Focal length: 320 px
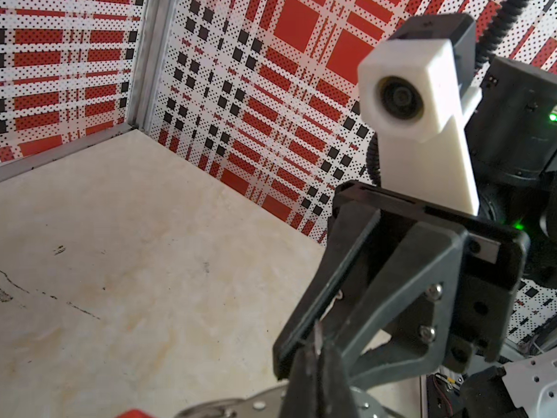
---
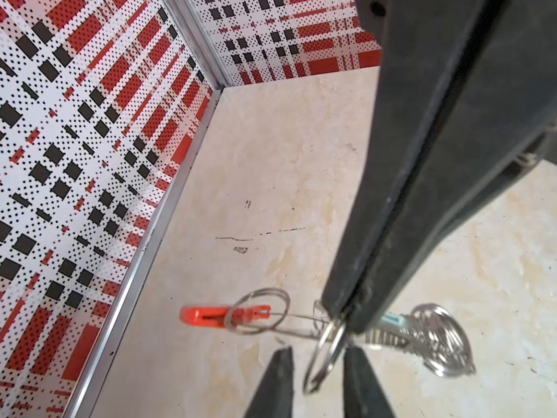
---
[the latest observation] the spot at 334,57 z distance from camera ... 27.1 inches
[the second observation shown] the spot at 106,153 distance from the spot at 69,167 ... 2.6 inches
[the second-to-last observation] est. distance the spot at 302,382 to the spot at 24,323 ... 17.1 inches
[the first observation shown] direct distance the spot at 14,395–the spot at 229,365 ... 8.3 inches
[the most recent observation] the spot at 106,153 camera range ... 21.8 inches
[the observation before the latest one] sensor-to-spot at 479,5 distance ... 17.9 inches
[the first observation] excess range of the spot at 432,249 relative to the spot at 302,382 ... 1.9 inches
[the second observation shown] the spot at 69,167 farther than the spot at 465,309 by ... 5.9 inches
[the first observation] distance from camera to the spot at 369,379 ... 5.1 inches
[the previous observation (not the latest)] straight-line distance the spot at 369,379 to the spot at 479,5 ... 22.2 inches
